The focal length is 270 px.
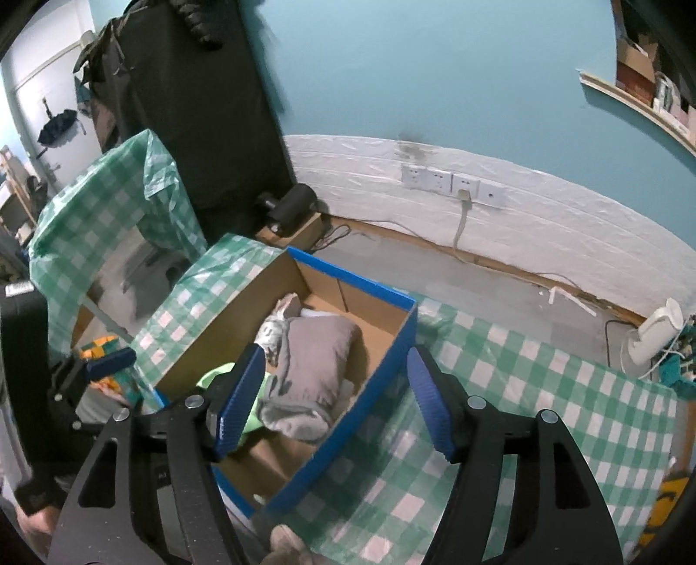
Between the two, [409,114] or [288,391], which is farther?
[409,114]

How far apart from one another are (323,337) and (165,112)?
74.1cm

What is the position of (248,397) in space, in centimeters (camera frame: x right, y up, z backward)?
(-3.4, -4.5, -9.3)

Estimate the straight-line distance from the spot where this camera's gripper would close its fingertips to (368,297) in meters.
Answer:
0.234

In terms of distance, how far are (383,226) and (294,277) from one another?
0.690 meters

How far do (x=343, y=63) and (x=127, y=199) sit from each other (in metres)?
0.686

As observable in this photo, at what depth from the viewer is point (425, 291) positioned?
871 millimetres

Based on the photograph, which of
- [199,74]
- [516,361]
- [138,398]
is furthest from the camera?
[138,398]

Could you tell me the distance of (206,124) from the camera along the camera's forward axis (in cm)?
65.9

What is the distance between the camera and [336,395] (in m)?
0.278

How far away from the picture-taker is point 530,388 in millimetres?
290

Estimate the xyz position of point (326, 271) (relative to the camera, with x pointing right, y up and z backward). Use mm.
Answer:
(-16, 14, -386)

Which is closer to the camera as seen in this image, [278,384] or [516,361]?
[278,384]

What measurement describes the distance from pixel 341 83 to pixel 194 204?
1.965 feet

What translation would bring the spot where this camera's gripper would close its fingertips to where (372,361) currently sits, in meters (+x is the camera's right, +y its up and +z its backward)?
(0.049, -0.079, -0.247)

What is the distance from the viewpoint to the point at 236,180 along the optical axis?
85.6 cm

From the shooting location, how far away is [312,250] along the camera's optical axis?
110.1 centimetres

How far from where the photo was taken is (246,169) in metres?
0.875

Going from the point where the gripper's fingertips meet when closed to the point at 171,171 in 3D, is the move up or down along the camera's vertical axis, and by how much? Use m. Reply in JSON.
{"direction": "up", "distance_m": 0.276}

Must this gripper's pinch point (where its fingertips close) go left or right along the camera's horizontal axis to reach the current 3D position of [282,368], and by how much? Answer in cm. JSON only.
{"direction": "left", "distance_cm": 6.9}

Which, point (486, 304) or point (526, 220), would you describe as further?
point (486, 304)

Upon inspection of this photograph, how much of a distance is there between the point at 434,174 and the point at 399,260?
1.149ft

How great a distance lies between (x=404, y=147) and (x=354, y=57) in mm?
324

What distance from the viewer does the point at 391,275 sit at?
37.13 inches

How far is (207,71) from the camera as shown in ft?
1.835

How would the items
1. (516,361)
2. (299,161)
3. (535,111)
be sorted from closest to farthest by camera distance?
(516,361), (535,111), (299,161)

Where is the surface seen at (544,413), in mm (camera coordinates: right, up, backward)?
(71, -45, -63)
